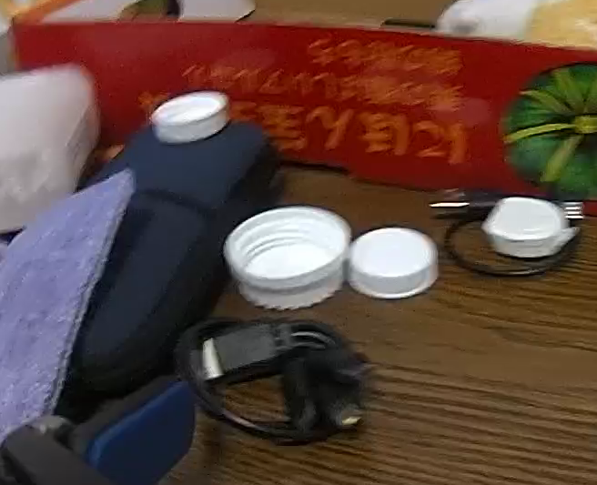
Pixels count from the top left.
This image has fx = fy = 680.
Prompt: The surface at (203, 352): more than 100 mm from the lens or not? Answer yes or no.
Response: Yes.

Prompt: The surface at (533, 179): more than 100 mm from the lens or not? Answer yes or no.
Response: Yes.

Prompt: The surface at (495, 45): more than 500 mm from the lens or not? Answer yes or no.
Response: No.

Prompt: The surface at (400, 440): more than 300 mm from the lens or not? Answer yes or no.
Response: No.

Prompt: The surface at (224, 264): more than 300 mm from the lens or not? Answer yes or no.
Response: No.

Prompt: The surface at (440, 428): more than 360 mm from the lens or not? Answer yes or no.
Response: No.

